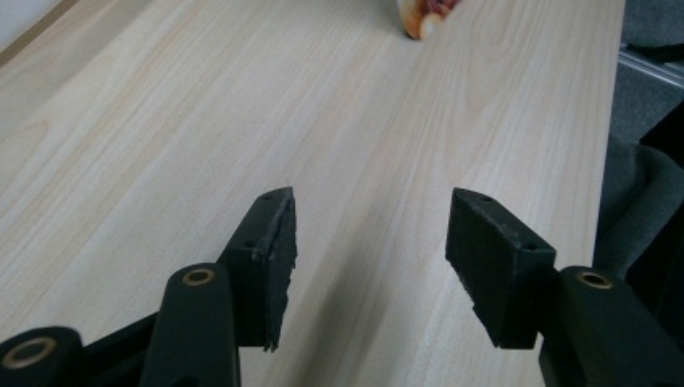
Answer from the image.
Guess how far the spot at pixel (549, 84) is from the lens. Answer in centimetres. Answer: Roughly 18.8 cm from the viewpoint.
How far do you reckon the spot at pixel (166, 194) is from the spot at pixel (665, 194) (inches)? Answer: They're about 12.7 in apart.
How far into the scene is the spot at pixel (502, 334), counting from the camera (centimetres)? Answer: About 7.5 cm.
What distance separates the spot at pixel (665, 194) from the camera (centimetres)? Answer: 25.1 cm from the camera.
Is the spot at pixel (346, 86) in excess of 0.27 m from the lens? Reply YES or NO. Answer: NO
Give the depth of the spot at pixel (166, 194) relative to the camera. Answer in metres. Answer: Roughly 0.141 m.
